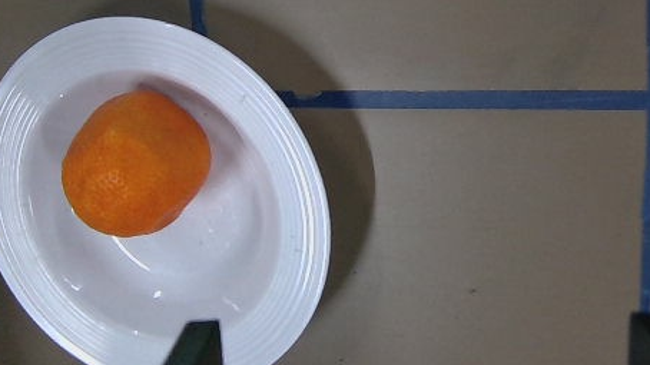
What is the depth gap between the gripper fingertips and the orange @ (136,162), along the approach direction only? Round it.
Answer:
17 cm
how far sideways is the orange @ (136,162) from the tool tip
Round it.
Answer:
Left 13 cm
